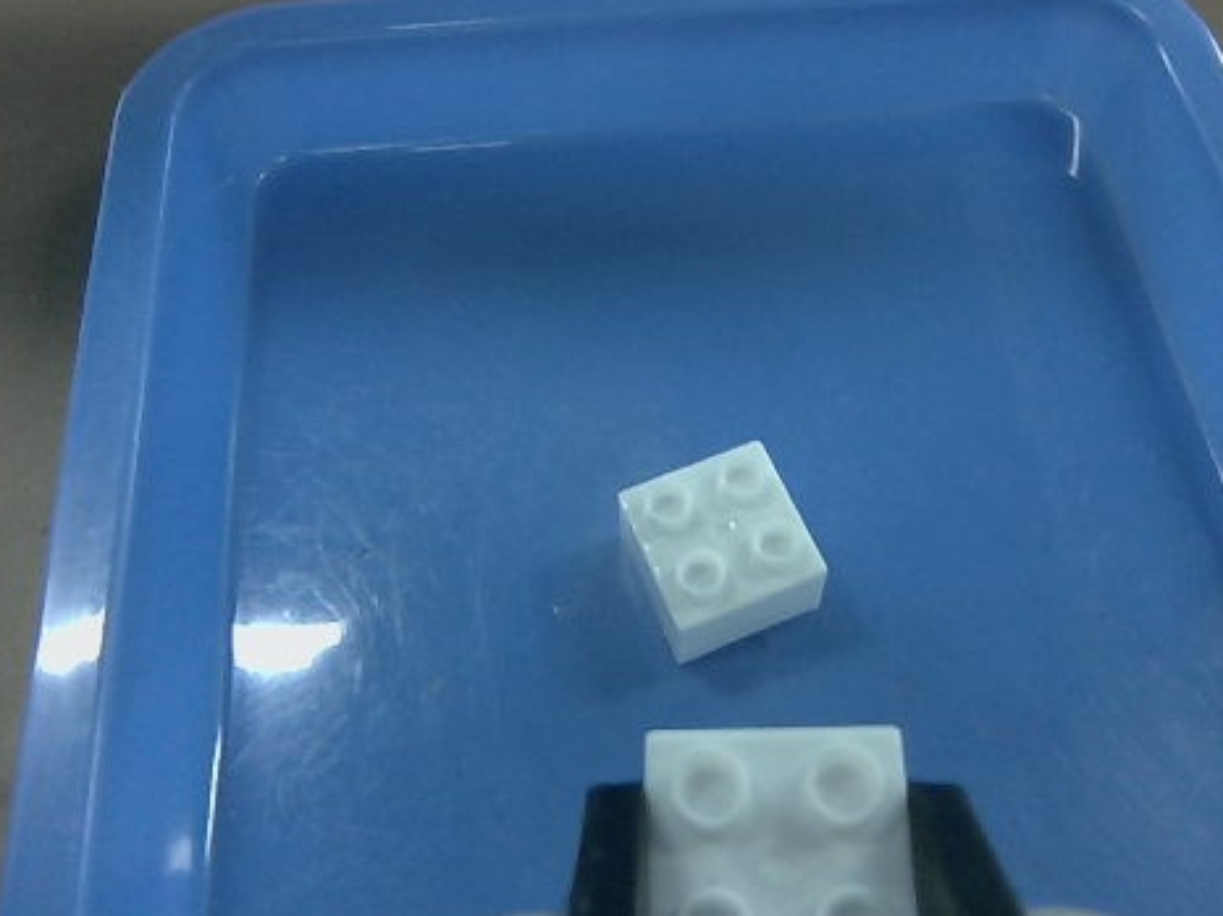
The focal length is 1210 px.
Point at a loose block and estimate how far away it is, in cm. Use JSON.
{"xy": [723, 552], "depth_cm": 23.7}
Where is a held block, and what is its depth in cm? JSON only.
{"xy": [778, 867], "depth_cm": 14.0}
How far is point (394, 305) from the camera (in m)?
0.291
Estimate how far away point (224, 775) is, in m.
0.233
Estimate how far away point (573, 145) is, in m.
0.319
